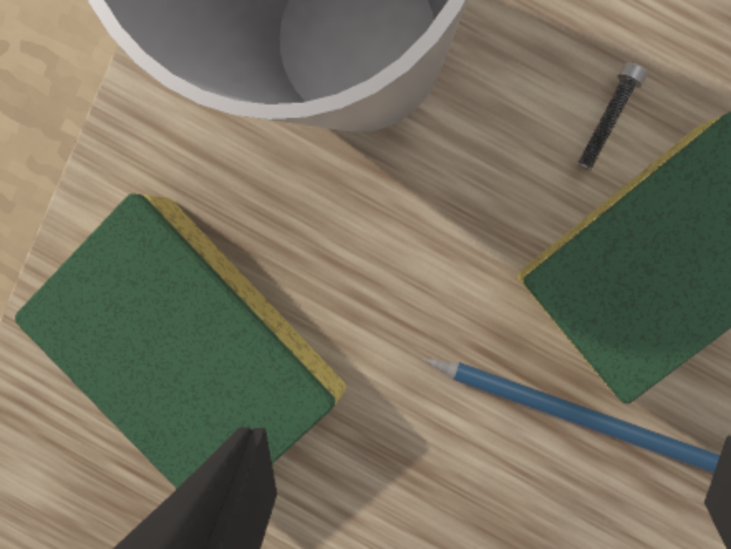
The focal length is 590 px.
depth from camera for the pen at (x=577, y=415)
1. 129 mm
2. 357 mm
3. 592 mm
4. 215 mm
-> 4. 215 mm
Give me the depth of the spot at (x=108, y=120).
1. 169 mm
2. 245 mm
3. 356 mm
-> 2. 245 mm
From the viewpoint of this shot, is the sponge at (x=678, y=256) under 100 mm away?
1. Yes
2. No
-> 2. No
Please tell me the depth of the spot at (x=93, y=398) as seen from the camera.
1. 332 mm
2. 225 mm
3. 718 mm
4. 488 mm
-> 2. 225 mm
